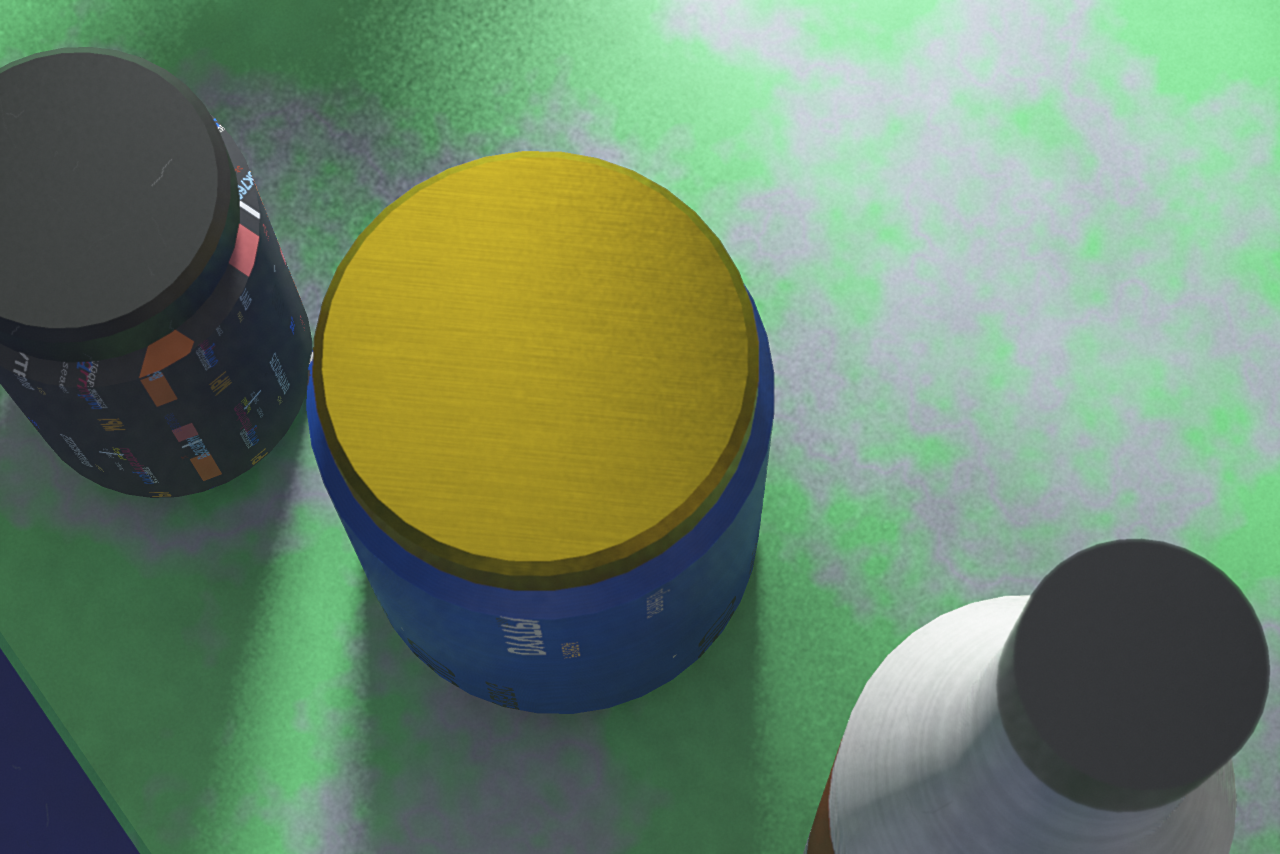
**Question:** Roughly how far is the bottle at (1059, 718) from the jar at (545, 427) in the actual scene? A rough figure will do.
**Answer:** About 6 inches.

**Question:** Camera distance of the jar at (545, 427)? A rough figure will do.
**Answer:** About 17 inches.

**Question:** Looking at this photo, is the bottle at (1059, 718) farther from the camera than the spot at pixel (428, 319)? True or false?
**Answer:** False.

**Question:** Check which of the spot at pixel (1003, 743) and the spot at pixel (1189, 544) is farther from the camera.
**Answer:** The spot at pixel (1189, 544).

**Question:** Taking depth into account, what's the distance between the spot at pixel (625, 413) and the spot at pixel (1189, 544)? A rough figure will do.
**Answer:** About 6 inches.

